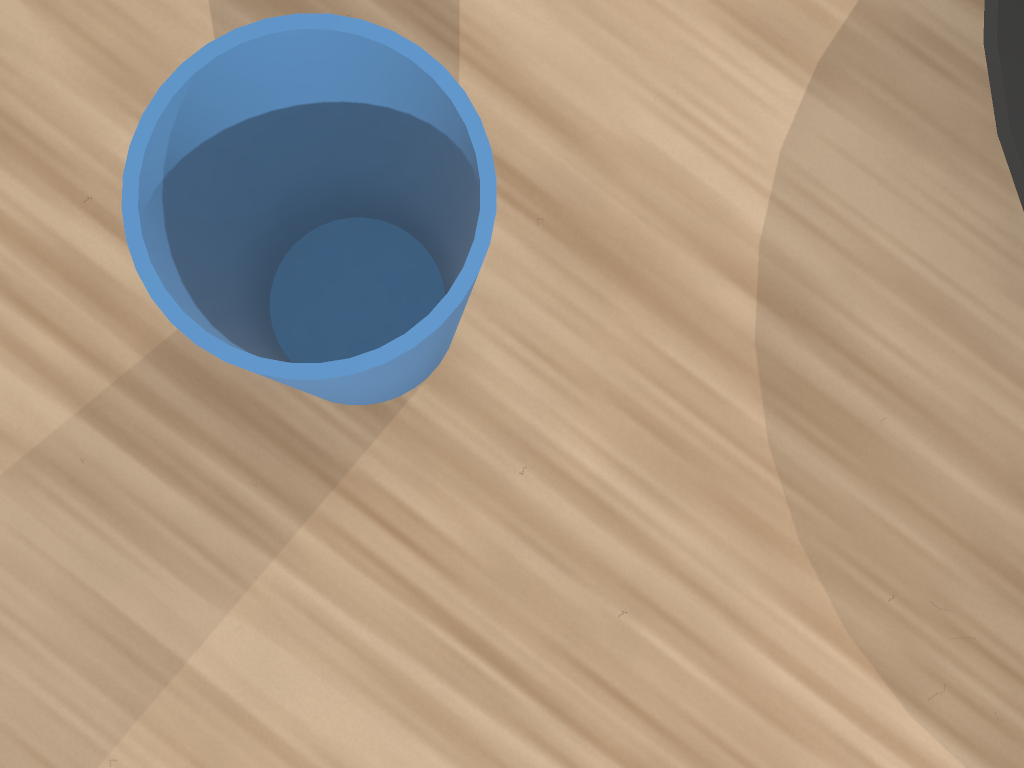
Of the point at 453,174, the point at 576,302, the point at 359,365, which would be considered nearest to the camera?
the point at 359,365

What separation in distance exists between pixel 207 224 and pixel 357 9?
0.324 ft

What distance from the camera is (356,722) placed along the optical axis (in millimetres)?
459

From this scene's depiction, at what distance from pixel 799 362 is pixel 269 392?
126 millimetres

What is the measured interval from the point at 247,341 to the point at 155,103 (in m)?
0.068

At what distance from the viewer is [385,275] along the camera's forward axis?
0.469m

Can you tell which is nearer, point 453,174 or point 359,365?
point 359,365

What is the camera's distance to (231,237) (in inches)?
16.79

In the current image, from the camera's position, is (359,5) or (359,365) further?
(359,5)

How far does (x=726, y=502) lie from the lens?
1.527 feet

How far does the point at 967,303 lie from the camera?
1.549ft

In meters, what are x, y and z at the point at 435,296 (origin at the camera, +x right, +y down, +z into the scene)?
(-0.018, -0.021, 0.468)

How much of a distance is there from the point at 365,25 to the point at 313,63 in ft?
0.065

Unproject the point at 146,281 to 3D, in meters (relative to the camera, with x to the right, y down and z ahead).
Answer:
(-0.066, -0.018, 0.356)

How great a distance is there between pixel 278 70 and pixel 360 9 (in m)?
0.108

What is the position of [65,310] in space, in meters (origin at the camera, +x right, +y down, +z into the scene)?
(-0.107, -0.018, 0.472)

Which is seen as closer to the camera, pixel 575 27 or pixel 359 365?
pixel 359 365

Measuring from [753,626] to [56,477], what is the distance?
16.8 cm

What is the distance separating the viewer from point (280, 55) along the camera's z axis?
373mm

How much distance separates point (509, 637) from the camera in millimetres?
461

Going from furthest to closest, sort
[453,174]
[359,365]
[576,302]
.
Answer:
[576,302], [453,174], [359,365]

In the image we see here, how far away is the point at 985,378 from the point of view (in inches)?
18.48

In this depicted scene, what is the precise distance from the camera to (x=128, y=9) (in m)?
0.482
